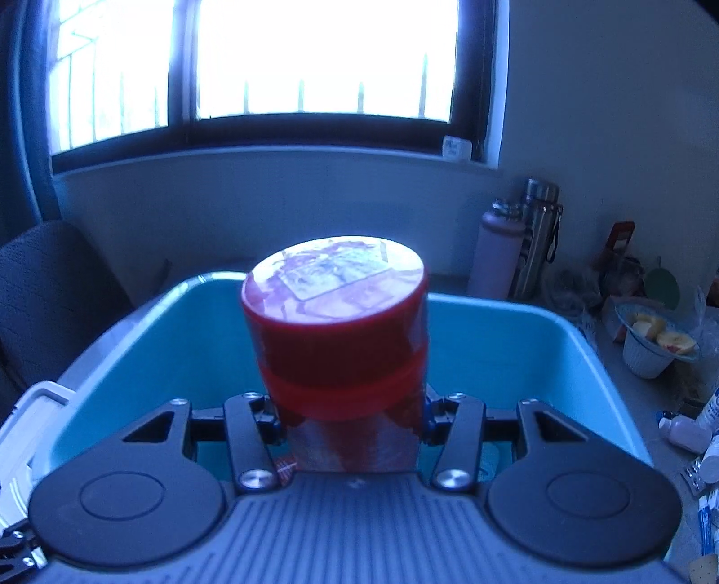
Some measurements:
**distance from camera to the spot at (113, 85)?**
25.4 inches

**Please determine how far apart the open blue bin at pixel (579, 341) and the red canister at pixel (337, 332) are.**
8.5 inches

**In the actual world, the spot at (372, 217) is how far from the spot at (436, 245)?**
5.4 inches

**I want to know how far the spot at (480, 63) is from the spot at (113, 85).**
39.7 inches

**Tell me: the open blue bin at pixel (579, 341) or the red canister at pixel (337, 332), which is nearer the camera?**
the red canister

